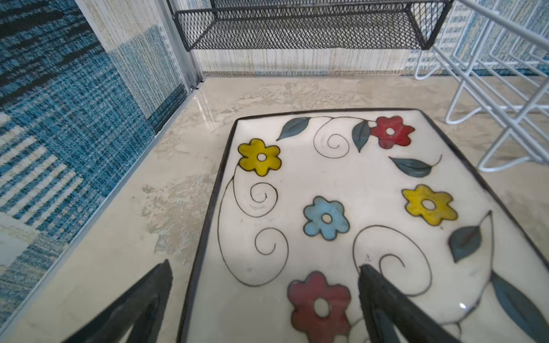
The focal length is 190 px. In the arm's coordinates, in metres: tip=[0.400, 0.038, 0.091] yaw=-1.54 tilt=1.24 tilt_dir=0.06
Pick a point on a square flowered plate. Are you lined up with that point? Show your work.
Square flowered plate: pixel (341, 193)
Spot straight below the gripper: (267, 296)
Gap right in the image: about 0.065 m
Gap up in the image: about 0.070 m
Image right, in the arm's axes = (cos(yaw), sin(yaw)) = (cos(-1.54), sin(-1.54)) = (0.031, -1.000)
Image up, in the arm's axes = (-sin(yaw), cos(yaw)) = (1.000, 0.031)
Move = gap right * image right + gap up * image up = 0.065 * (0.031, -1.000) + 0.070 * (1.000, 0.031) = (0.072, -0.063) m
New position = tip + move = (0.400, 0.038) + (0.072, -0.063) = (0.472, -0.025) m
Distance to move = sqrt(0.072^2 + (-0.063)^2) = 0.096 m
Lined up (within 0.02 m)? 0.096 >= 0.02, so no
